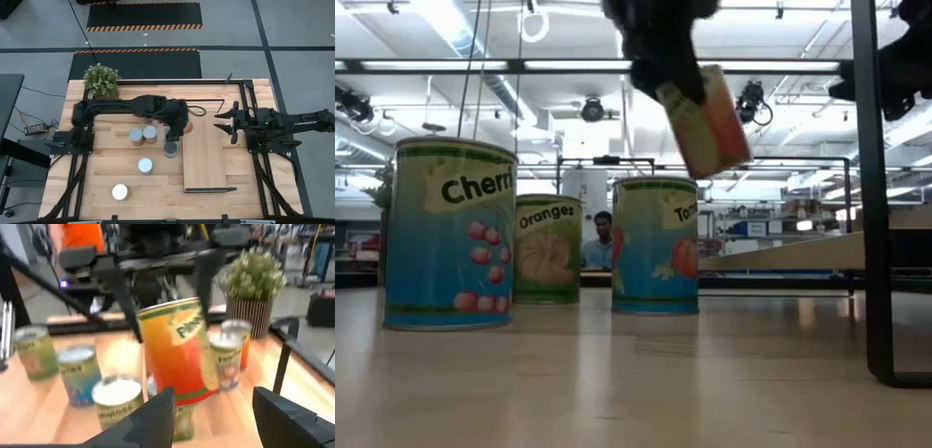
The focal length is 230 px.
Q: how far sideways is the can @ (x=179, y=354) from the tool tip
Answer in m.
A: 0.025 metres to the left or so.
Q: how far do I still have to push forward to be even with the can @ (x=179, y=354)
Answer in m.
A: Something like 0.099 metres.
